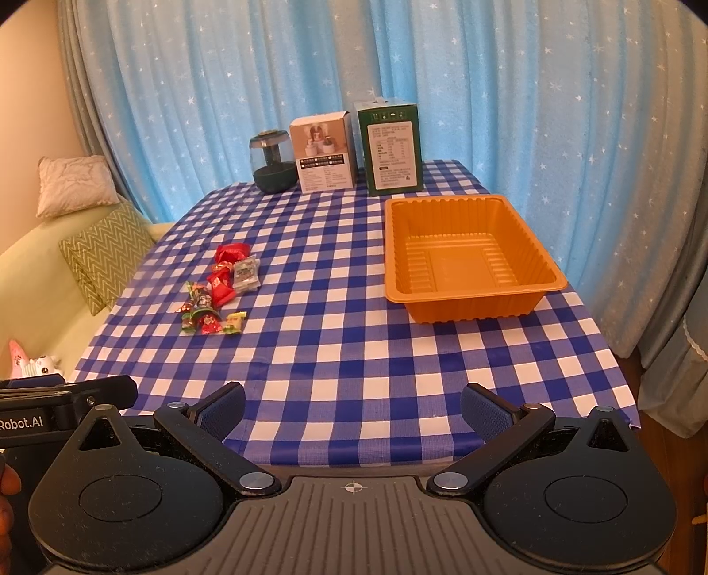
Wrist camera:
The distance from the camera to the blue starred curtain seen at (487,89) is 78.2cm.
Relative to the camera, the point at (420,307) sits at a depth of 37.5cm.
The camera depth at the point at (348,142) is 73.1cm.
